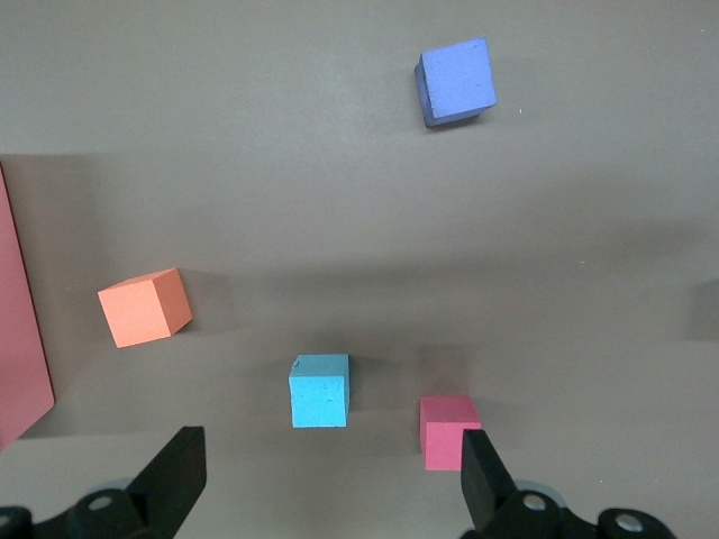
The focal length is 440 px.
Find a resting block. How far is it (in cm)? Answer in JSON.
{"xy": [26, 387], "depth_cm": 47.9}
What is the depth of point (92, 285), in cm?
49.7
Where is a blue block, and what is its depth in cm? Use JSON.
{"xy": [318, 376], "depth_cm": 45.2}
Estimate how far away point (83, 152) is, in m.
0.464
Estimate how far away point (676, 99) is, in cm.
44.5
